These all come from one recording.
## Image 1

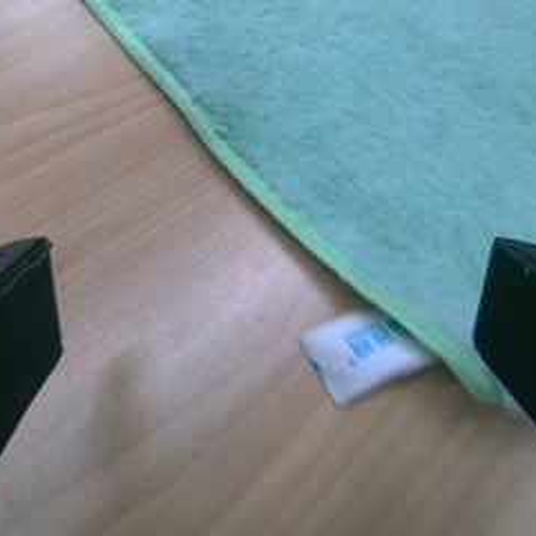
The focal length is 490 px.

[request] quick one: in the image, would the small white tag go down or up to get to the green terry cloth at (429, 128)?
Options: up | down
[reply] up
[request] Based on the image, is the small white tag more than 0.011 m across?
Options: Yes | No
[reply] Yes
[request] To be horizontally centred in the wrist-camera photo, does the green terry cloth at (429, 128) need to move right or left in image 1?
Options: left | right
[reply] left
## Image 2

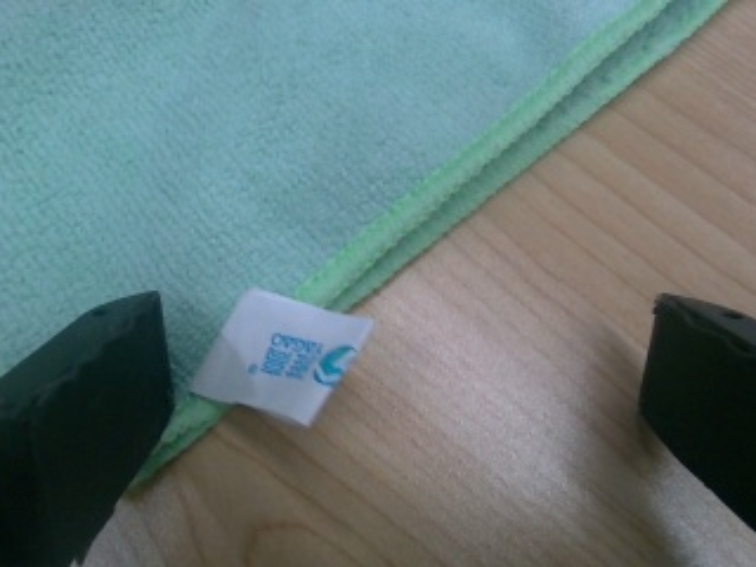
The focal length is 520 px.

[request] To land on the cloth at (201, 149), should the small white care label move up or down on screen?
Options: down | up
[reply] up
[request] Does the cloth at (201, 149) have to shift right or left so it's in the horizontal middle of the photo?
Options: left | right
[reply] right
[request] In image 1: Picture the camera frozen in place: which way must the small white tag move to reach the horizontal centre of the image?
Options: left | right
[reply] left
